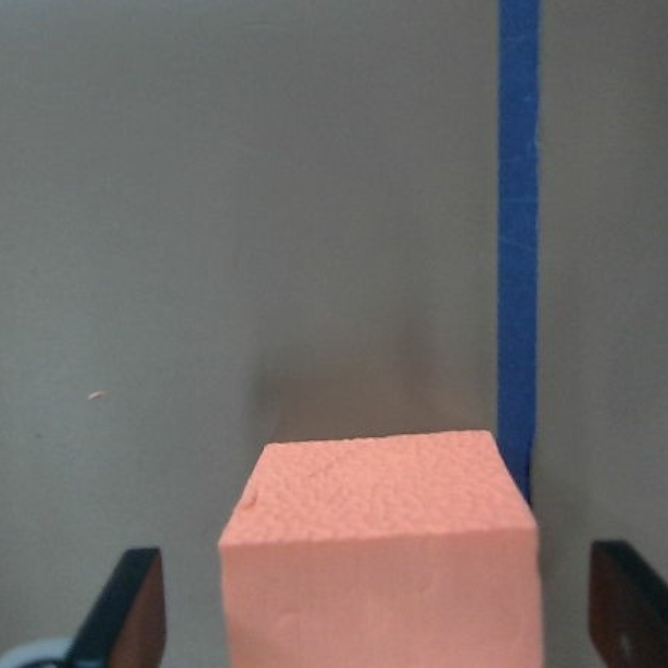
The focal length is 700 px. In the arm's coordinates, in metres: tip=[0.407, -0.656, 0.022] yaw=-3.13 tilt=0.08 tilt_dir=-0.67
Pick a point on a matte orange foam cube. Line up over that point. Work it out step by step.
Matte orange foam cube: pixel (374, 554)
Where the gripper would land: (371, 560)
Gap right in the picture: about 0.000 m
Gap up in the picture: about 0.016 m
Picture right, in the arm's axes = (cos(yaw), sin(yaw)) = (cos(-3.13), sin(-3.13)) = (-1.000, -0.012)
Picture up, in the arm's axes = (-sin(yaw), cos(yaw)) = (0.012, -1.000)
Move = gap right * picture right + gap up * picture up = 0.000 * (-1.000, -0.012) + 0.016 * (0.012, -1.000) = (0.000, -0.016) m
Goal = tip + move = (0.407, -0.656) + (0.000, -0.016) = (0.407, -0.672) m
Distance to move = sqrt(0.000^2 + (-0.016)^2) = 0.016 m
Lined up before moving (within 0.02 m)? 0.016 < 0.02, so yes
